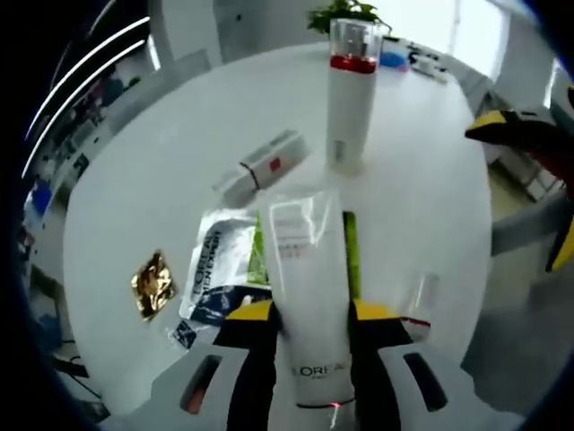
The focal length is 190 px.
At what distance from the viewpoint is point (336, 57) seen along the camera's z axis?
0.370 ft

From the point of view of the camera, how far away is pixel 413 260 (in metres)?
0.157

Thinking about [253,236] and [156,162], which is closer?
[253,236]

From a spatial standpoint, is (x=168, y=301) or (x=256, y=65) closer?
(x=168, y=301)

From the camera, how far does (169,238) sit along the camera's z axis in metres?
0.180

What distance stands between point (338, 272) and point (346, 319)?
0.029 meters

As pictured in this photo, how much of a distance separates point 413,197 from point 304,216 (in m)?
0.153

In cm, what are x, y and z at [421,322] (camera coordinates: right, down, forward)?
(8.4, 7.3, 10.3)

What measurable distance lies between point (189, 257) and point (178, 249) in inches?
0.81

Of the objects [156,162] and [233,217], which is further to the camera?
[156,162]

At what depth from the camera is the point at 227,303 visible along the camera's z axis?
14.1 cm

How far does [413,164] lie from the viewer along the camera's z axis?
222mm

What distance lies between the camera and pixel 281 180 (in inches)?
8.38

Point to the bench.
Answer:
(134, 180)

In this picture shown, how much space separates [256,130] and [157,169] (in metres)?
0.191

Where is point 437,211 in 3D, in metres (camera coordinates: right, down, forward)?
(0.153, -0.011, 0.183)

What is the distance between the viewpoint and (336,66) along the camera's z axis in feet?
0.383

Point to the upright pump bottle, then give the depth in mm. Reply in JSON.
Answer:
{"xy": [348, 95], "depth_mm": 133}

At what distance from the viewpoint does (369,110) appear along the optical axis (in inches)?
5.89

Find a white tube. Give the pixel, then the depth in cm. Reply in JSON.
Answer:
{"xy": [308, 278], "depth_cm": 10.9}
